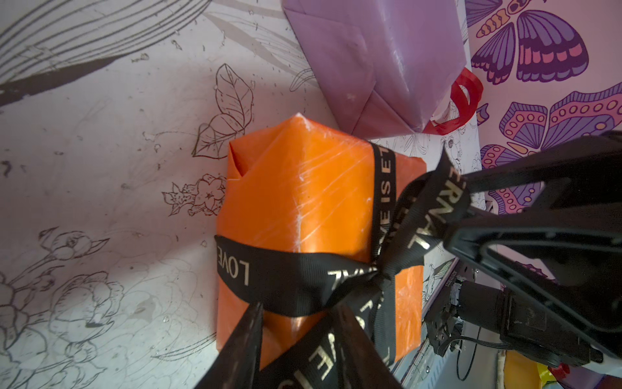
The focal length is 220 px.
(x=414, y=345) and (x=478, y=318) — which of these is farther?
(x=478, y=318)

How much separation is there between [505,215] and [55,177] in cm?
20.9

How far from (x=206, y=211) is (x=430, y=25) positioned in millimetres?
219

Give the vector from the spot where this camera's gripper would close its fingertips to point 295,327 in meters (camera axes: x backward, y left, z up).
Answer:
(0.005, 0.002, -0.003)

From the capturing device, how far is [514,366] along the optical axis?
0.555m

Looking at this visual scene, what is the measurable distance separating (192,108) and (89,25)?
5.8cm

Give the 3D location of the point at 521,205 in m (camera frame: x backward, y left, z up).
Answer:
(-0.517, -0.526, -0.031)

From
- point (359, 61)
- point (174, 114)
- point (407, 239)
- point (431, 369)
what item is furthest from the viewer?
point (431, 369)

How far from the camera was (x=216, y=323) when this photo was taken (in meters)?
0.152

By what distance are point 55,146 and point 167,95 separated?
0.192ft

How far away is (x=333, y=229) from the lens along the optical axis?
104 mm

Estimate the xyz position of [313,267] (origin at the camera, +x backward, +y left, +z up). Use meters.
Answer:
(-0.095, -0.005, -0.031)

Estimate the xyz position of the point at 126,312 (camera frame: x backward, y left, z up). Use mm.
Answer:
(-123, 98, -64)

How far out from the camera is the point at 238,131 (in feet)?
0.530

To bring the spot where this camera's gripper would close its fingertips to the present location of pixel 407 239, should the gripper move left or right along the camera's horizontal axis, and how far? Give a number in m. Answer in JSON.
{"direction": "right", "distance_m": 0.054}

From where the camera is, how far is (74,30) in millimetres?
110

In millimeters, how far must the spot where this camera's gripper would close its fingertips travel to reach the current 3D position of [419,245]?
66

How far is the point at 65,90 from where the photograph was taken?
10.8 cm

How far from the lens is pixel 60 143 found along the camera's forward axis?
0.351 feet

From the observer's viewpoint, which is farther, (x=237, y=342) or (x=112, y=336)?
(x=112, y=336)

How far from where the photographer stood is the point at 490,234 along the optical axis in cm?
9.5

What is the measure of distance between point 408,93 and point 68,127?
0.206 meters

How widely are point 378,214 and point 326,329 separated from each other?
6.4cm

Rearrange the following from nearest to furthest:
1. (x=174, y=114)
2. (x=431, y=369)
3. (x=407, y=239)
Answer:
(x=407, y=239) < (x=174, y=114) < (x=431, y=369)

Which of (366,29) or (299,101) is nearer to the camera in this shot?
(366,29)

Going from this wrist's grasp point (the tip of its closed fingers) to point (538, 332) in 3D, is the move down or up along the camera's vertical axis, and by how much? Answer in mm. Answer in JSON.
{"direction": "down", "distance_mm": 121}

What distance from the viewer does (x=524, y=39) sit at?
0.433 metres
